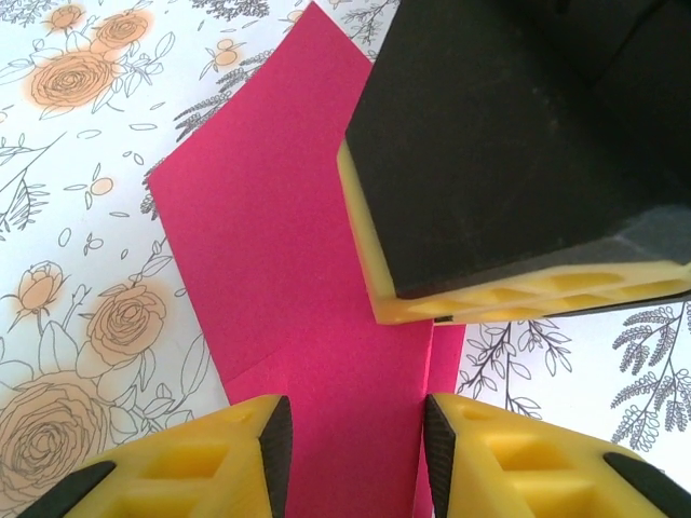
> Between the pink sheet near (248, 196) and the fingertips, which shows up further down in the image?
The fingertips
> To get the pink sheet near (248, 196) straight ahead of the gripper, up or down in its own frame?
Up
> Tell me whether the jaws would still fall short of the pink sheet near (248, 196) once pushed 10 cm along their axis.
No
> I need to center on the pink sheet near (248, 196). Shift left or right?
Left
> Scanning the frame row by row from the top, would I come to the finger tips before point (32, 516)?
Yes
